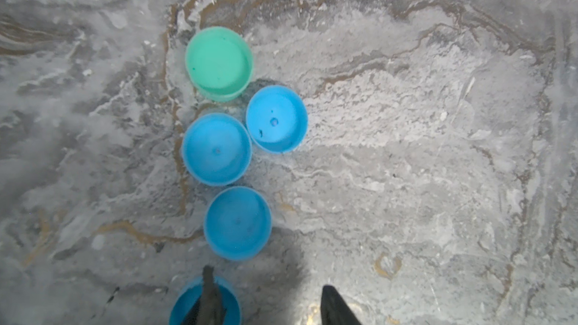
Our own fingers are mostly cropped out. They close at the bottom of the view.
- remaining stroke from the gripper tips to the green cap near [220, 61]: 4 centimetres
- the green cap near [220, 61] sideways correction: left: 2 centimetres
